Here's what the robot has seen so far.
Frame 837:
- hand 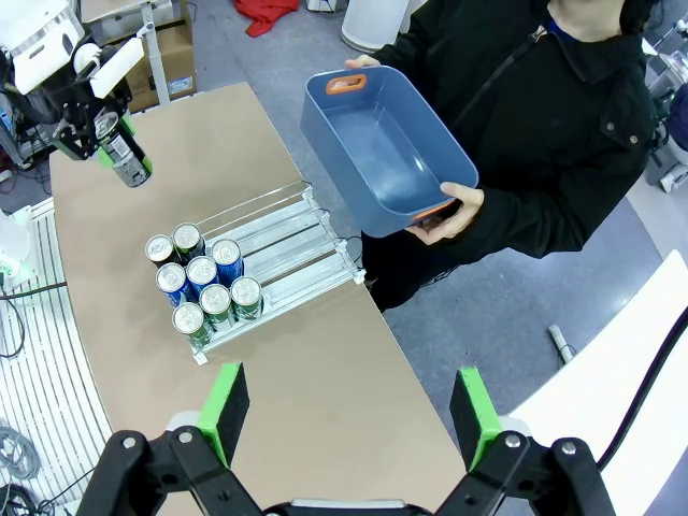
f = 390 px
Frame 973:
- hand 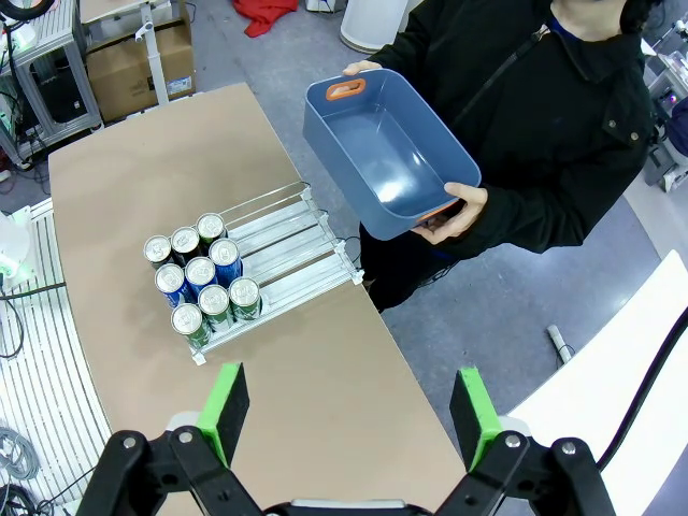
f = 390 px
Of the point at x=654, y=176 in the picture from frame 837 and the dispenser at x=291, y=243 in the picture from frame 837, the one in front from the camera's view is the dispenser at x=291, y=243 in the picture from frame 837.
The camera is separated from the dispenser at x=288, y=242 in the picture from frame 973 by 32.2 in.
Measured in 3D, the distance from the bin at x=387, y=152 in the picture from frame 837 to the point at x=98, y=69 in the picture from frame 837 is 19.8 in.
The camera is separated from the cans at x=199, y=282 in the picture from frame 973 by 24.0 in.
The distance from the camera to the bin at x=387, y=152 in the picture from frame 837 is 26.7 in.
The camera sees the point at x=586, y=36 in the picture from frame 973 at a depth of 17.2 in.
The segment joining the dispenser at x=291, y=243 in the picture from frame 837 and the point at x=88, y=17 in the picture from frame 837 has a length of 55.8 in.
